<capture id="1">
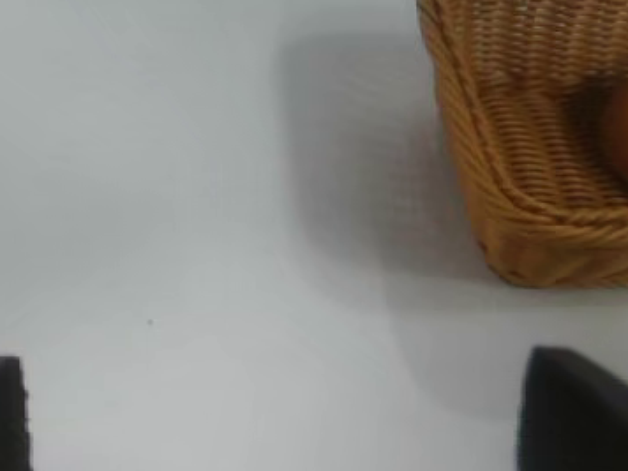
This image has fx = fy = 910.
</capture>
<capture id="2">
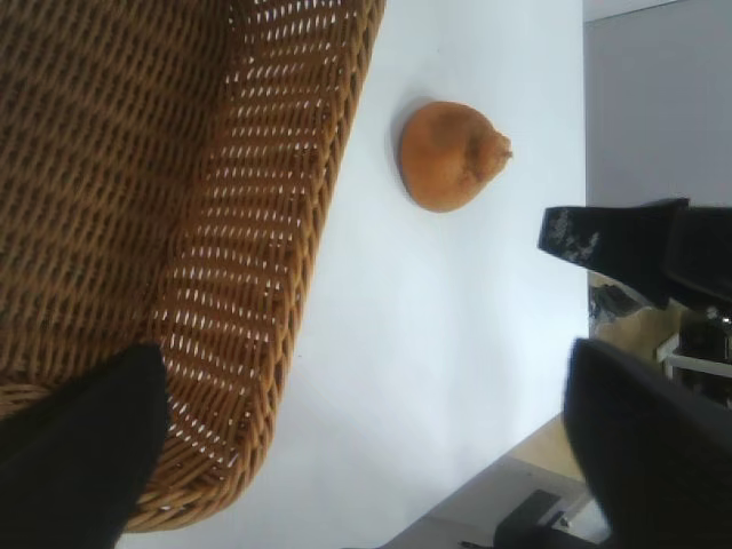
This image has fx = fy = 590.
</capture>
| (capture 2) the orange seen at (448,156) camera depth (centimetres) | 43.7 |
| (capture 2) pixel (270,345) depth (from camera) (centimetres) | 26.1 |
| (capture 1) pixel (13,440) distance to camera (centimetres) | 11.6 |
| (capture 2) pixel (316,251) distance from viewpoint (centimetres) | 27.1 |
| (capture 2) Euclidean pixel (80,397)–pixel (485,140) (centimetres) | 38.6 |
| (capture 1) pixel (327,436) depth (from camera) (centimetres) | 39.5 |
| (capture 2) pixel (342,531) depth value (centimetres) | 43.4 |
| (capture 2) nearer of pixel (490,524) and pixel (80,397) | pixel (80,397) |
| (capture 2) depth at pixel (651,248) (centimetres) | 26.6 |
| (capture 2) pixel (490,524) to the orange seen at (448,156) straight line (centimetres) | 37.1 |
